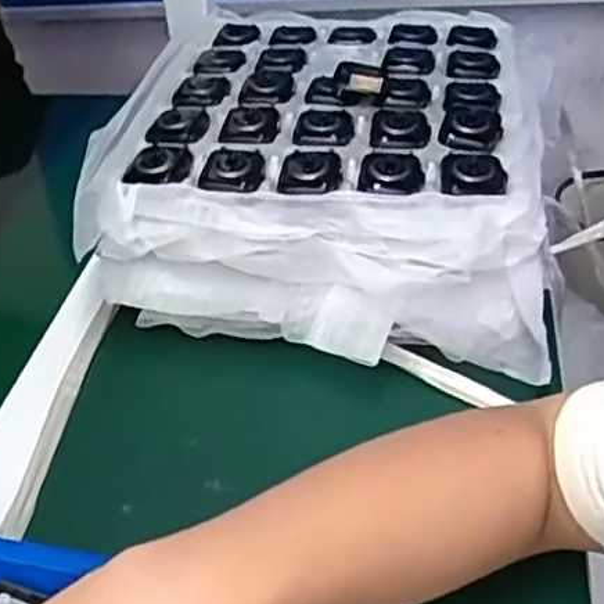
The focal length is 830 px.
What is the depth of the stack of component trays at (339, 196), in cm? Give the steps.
Edge pixels: (72, 205), (544, 202)
True size ≈ 32.7 cm
Apparent size = √((544 - 72)² + (205 - 202)²) = 472 px
Distance from the camera = focal length · true size / apparent size = 830 · 32.7 / 472 = 57.5 cm
